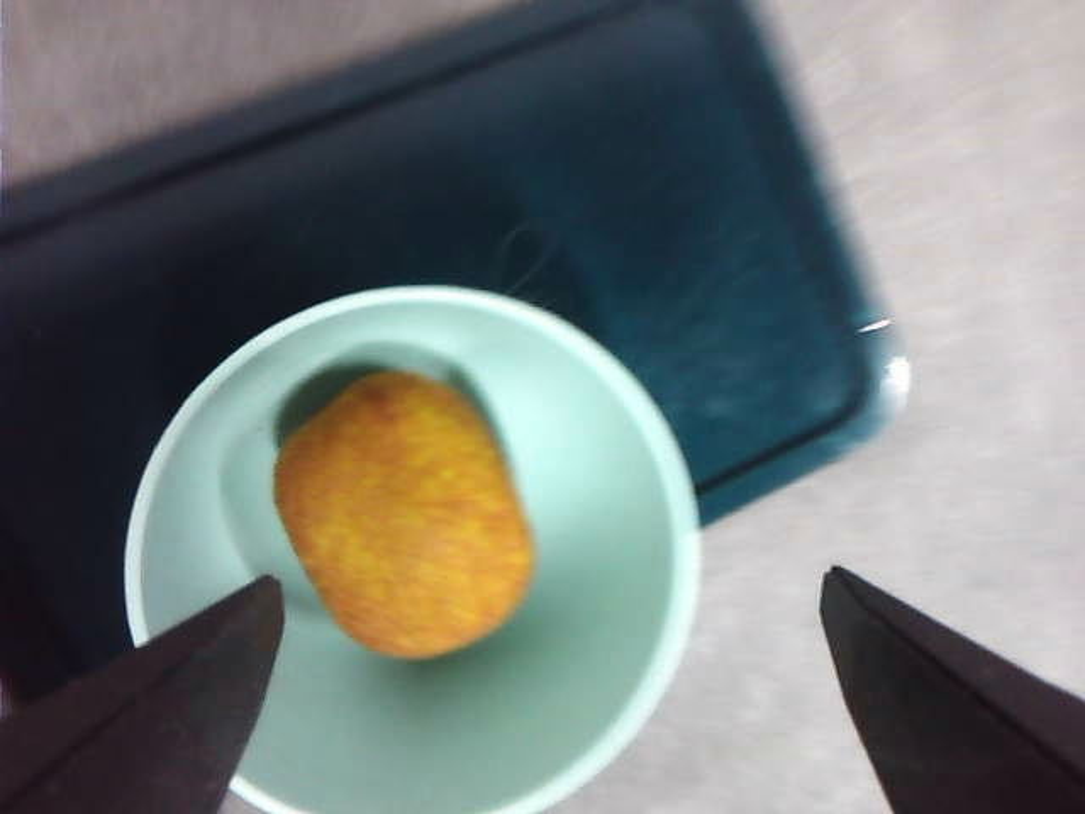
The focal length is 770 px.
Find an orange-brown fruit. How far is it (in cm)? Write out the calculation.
Position in the image: (397, 504)
Opposite edges: (343, 391), (468, 643)
Apparent size = sqrt((468 - 343)**2 + (643 - 391)**2) = 281 px
Real size ~ 6.9 cm
Depth = focal length * real size / apparent size = 770 * 6.9 / 281 = 18.9 cm
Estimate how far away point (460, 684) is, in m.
0.206
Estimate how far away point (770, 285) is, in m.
0.246
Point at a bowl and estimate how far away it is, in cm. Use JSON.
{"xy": [499, 724], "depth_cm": 19.3}
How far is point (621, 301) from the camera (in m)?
0.236
